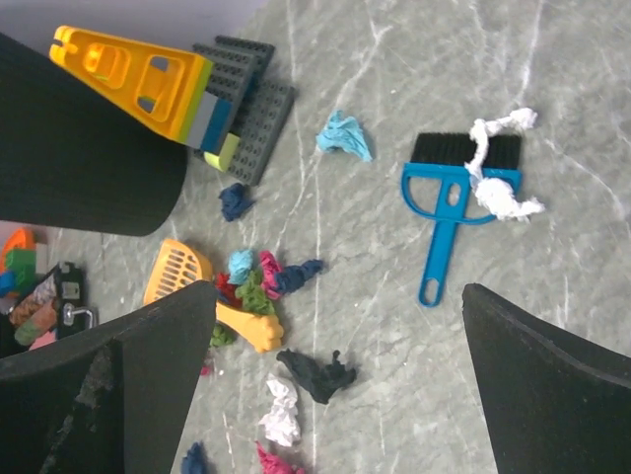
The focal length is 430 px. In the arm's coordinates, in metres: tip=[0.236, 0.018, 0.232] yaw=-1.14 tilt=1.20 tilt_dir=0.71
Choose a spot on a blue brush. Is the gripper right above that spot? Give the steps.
Blue brush: at (445, 150)
Where the gripper would land: (516, 316)
Error right in the picture ~ -0.047 m
Error up in the picture ~ 0.148 m
Picture right, in the arm's axes = (cos(yaw), sin(yaw)) = (cos(-1.14), sin(-1.14)) = (0.418, -0.909)
Picture up, in the arm's axes = (-sin(yaw), cos(yaw)) = (0.909, 0.418)
Move = error right * picture right + error up * picture up = -0.047 * (0.418, -0.909) + 0.148 * (0.909, 0.418) = (0.115, 0.105) m
New position = tip + move = (0.236, 0.018) + (0.115, 0.105) = (0.351, 0.123) m
Distance to move = sqrt(0.115**2 + 0.105**2) = 0.156 m
Lined up (within 0.02 m)? 0.156 >= 0.02, so no
